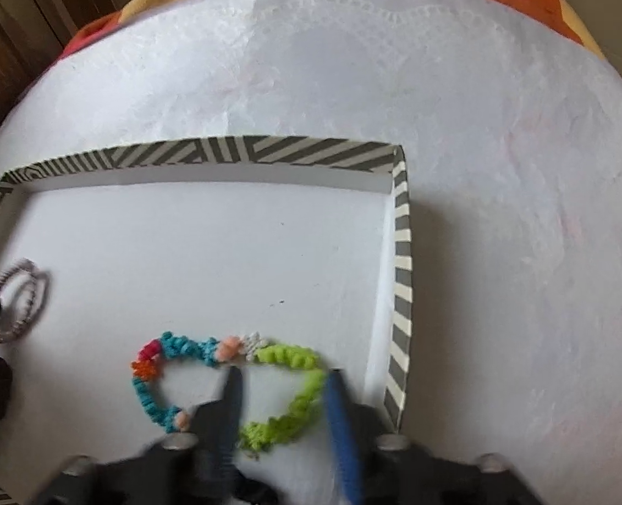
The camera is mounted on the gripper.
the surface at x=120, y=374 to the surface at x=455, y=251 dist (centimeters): 18.4
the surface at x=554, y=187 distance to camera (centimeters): 17.7
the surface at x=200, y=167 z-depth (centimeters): 19.1
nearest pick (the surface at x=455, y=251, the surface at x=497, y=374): surface at x=497, y=374
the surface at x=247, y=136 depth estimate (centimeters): 16.8
